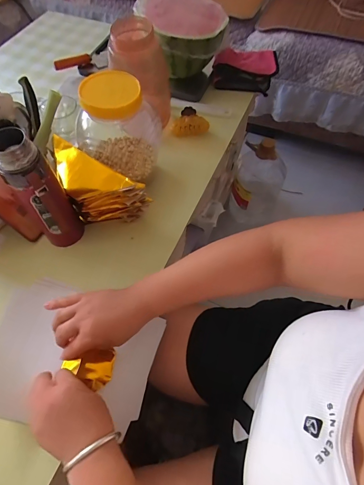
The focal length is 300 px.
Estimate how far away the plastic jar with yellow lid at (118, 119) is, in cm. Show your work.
Endpoints: (121, 70), (121, 174)
Actual size: about 18.5 cm
Size in pixels = 174 - 70 = 104 px
Depth = focal length * actual size / size in pixels = 300 * 18.5 / 104 = 53.4 cm
